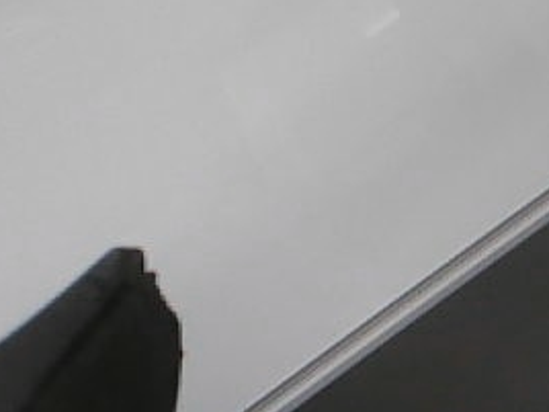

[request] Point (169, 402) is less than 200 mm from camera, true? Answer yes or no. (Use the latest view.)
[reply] yes
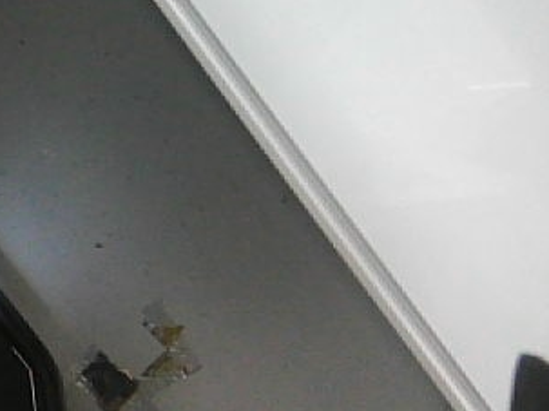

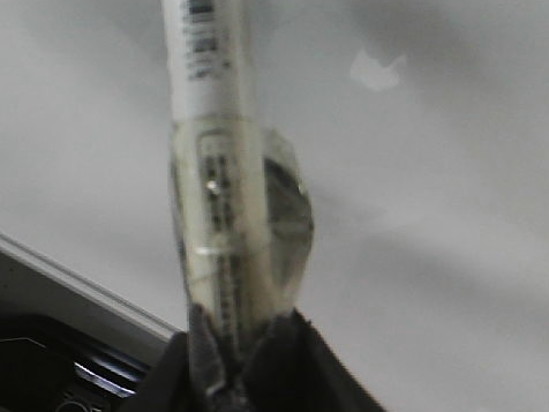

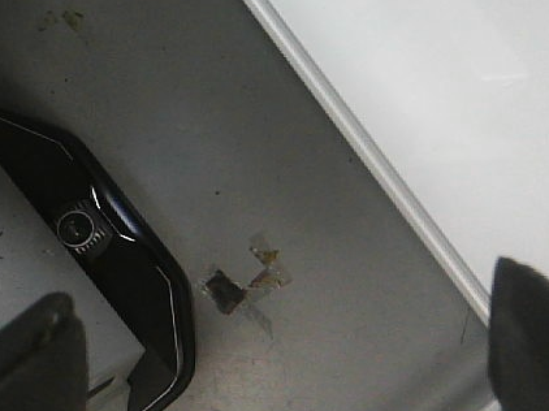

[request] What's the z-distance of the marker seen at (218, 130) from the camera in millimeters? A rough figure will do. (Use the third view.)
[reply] 96 mm
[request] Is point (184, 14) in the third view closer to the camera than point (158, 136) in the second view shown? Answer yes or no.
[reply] yes
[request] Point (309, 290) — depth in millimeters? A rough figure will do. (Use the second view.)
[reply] 1092 mm
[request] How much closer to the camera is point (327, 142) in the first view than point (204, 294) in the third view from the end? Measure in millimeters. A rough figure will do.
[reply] 667 mm
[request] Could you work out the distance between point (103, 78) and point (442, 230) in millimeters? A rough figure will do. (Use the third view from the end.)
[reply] 770 mm
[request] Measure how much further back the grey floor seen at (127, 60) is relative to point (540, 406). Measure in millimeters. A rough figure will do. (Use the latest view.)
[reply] 972 mm
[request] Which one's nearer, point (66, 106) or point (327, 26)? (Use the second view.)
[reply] point (327, 26)
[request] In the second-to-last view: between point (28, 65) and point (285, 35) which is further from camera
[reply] point (28, 65)
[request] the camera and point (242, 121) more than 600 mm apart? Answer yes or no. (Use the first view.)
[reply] no
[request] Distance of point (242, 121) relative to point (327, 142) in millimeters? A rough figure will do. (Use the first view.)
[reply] 39 mm
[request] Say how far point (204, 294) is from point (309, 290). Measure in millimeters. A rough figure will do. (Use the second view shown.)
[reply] 129 mm
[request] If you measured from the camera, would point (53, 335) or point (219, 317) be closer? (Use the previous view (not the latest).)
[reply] point (219, 317)
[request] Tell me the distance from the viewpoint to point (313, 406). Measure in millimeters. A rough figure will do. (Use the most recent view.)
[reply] 1063 mm
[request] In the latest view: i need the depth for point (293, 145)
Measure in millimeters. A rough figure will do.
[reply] 1082 mm
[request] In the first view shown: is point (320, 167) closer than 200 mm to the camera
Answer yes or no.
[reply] no
